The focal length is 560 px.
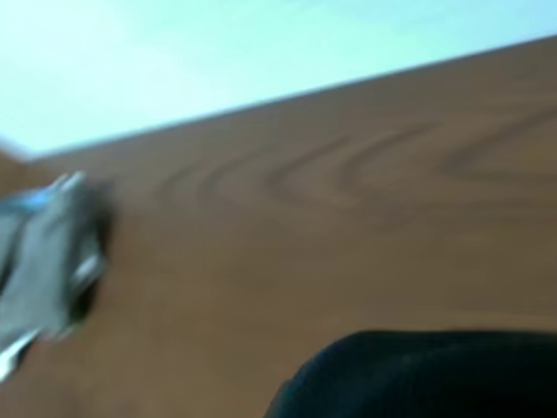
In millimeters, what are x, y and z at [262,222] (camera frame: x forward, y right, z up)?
(563, -15, -14)

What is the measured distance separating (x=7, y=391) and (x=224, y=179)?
1.461ft

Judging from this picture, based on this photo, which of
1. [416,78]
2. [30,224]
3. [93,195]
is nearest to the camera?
[416,78]

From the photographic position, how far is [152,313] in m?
0.63

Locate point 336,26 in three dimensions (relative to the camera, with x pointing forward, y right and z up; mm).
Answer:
(479, 50, 156)

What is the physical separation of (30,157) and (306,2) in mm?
820

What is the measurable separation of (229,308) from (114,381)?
0.18 metres

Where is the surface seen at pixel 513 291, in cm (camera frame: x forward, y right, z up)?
(35.3, 15.4, -5.4)

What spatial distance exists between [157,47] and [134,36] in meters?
0.02

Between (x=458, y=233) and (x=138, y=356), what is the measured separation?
38.2 centimetres

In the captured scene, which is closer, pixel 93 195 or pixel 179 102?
pixel 179 102

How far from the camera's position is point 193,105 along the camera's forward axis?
0.71m

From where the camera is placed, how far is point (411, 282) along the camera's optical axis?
412 mm

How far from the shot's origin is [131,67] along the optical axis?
0.66 metres

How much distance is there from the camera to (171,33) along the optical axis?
22.28 inches

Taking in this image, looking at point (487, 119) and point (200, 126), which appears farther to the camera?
point (200, 126)

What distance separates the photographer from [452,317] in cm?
37.7

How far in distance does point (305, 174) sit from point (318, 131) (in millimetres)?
47

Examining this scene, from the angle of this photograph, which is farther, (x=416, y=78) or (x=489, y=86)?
(x=416, y=78)

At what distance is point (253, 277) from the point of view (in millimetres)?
537

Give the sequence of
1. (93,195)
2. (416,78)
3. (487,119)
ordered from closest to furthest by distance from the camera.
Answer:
1. (487,119)
2. (416,78)
3. (93,195)

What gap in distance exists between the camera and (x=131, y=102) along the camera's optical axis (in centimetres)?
75.2

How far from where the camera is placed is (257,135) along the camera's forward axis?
2.069 feet
